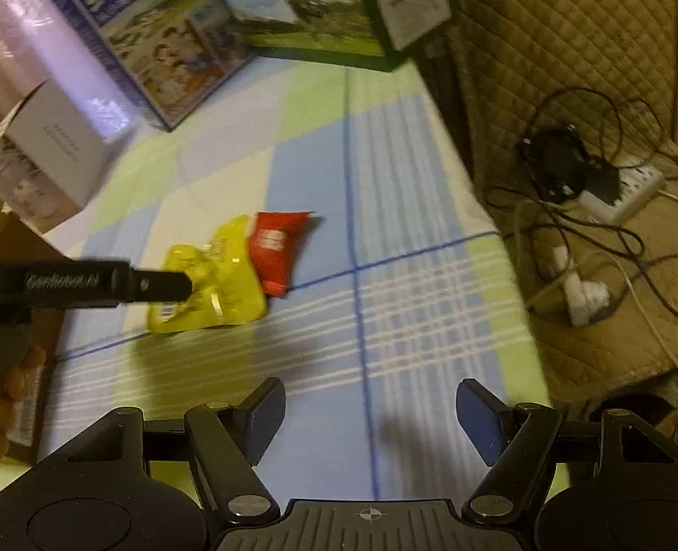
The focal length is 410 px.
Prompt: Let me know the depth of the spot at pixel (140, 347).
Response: 12.4 inches

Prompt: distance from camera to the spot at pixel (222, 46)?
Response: 20.2 inches

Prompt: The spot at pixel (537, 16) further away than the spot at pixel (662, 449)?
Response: yes

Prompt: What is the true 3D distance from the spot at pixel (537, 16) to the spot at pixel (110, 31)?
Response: 22.2 inches

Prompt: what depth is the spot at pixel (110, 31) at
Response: 15.5 inches

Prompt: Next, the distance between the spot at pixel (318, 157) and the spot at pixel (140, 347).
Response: 8.7 inches

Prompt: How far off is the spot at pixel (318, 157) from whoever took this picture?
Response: 13.7 inches

